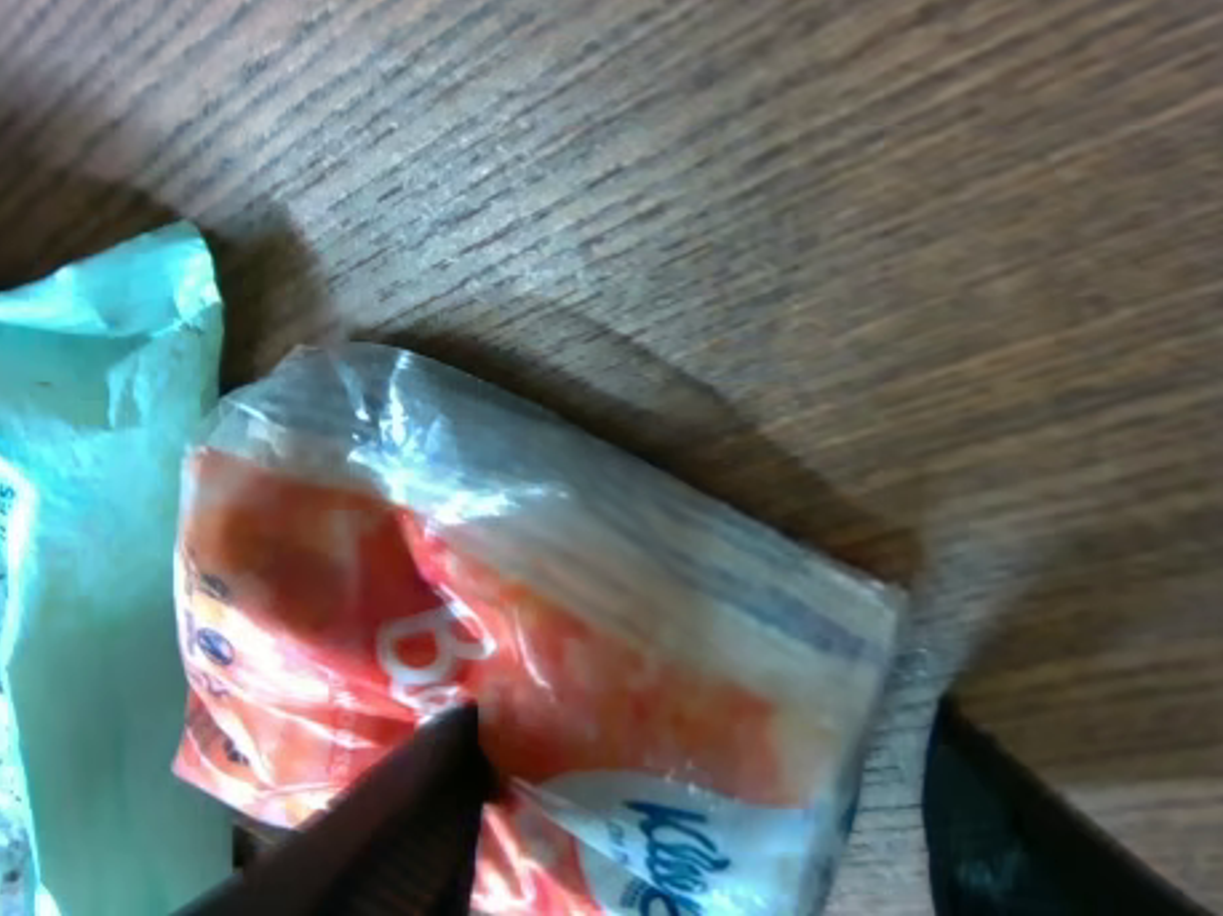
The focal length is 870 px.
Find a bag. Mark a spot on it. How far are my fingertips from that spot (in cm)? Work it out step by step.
Where the fingertips would meet: pixel (703, 750), depth ≈ 9.5 cm
Bag: pixel (441, 559), depth ≈ 8.3 cm
Ahead = object depth - fingertip depth = 8.3 - 9.5 = -1.2 cm
Right of the fingertips ≈ -2.5 cm
Down from the fingertips ≈ -2.3 cm
Distance = √(ahead² + right² + down²) = √((-1.2)² + (-2.5)² + (-2.3)²) = 3.6 cm
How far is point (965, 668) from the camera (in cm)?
9.2
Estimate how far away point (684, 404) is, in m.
0.092
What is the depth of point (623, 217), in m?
0.087
